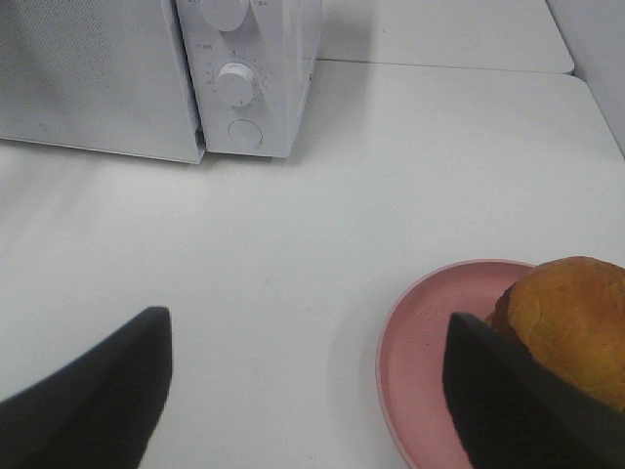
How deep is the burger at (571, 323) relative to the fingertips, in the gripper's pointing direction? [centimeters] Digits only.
12.3
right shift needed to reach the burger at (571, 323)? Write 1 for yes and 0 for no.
1
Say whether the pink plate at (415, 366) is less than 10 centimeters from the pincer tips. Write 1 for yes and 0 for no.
0
